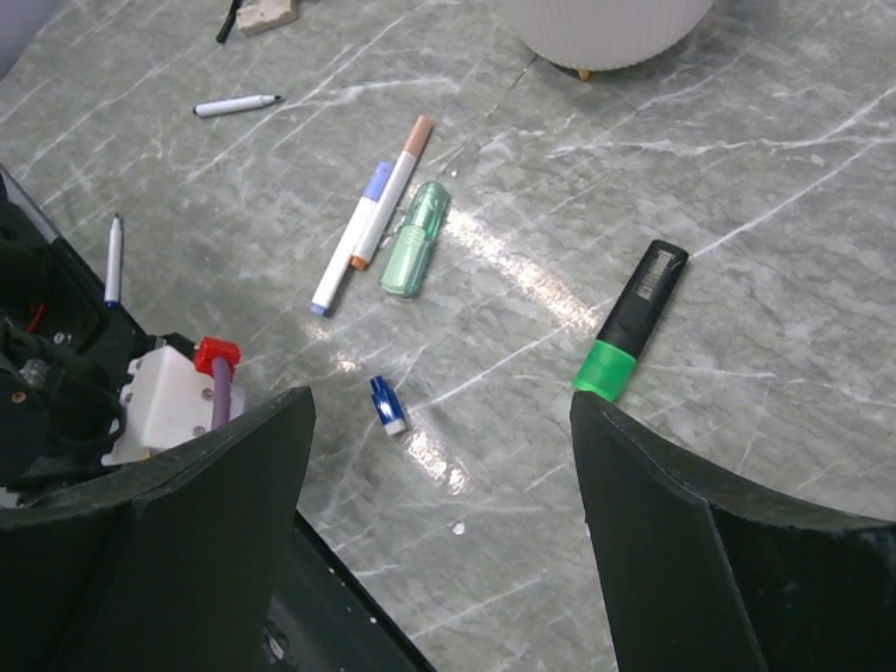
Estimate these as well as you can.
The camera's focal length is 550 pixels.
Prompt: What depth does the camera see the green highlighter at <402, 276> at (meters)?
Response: 0.379 meters

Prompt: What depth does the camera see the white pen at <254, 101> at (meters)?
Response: 0.465 meters

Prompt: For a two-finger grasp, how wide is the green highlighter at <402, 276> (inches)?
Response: 1.0 inches

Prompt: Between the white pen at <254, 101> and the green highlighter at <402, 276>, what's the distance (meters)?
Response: 0.225 meters

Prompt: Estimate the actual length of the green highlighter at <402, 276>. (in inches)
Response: 3.4 inches

